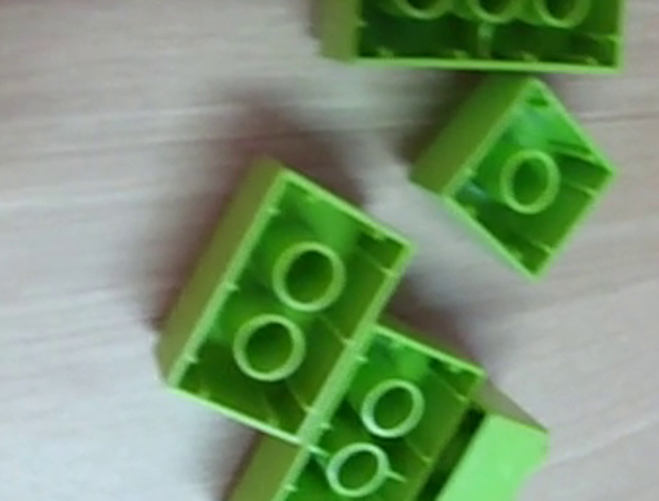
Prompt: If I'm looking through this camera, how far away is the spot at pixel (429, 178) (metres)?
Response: 0.167

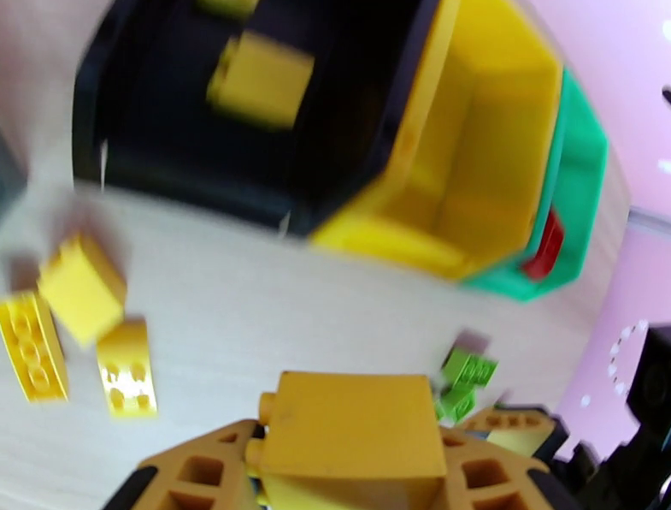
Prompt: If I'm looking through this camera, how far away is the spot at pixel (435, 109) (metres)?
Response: 0.235

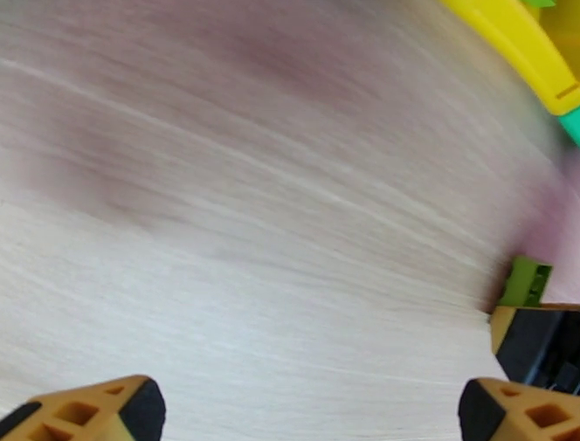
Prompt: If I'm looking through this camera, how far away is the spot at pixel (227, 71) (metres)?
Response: 0.138

